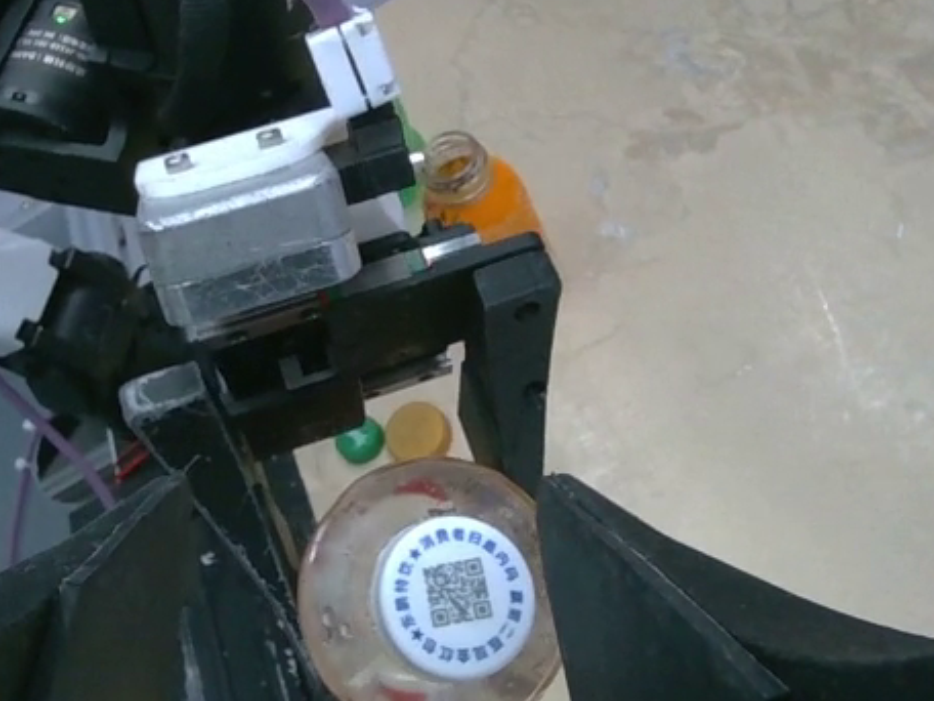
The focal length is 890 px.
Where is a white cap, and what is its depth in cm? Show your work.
Pixel: (455, 595)
Endpoints: (456, 515), (456, 679)
Size in pixels = 679 - 515 = 164 px
Physical size ≈ 2.9 cm
Depth = focal length * physical size / size in pixels = 890 * 2.9 / 164 = 15.7 cm
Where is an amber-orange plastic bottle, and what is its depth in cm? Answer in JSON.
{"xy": [474, 189], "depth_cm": 49.9}
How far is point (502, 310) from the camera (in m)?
0.232
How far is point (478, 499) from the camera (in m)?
0.217
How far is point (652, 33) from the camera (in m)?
0.641
